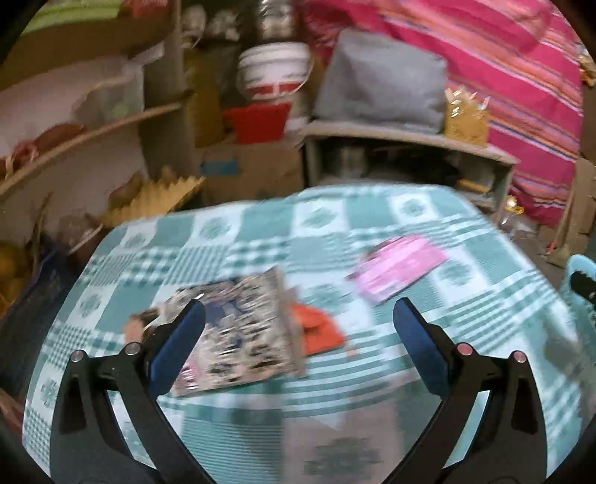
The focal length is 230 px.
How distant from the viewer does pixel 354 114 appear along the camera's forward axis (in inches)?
29.43

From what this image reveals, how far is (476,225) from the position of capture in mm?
286

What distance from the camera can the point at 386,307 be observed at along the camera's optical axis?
20.2 centimetres

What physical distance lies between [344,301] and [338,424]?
0.119 m

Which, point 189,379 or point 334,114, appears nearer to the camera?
point 189,379

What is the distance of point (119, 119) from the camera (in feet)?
1.174

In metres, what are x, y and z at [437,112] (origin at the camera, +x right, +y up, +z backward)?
(0.461, 0.413, -0.575)

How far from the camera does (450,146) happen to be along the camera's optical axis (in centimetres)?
55.2

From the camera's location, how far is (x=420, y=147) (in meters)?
0.819

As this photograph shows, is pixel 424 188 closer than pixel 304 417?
No

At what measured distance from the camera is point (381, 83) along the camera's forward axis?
1.947 ft

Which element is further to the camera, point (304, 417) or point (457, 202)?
point (457, 202)

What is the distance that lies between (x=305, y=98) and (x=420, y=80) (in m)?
0.459

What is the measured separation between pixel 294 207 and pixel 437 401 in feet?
1.015

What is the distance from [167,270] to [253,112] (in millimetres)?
551

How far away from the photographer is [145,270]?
0.266 metres

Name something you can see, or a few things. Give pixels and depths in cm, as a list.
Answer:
- small orange-red scrap (317, 331): 17.9 cm
- pink packet (400, 268): 22.5 cm
- tabletop (373, 231): 30.6 cm
- flat patterned wrapper (242, 328): 15.3 cm

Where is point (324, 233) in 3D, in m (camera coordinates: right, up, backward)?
(0.036, 0.005, -0.309)
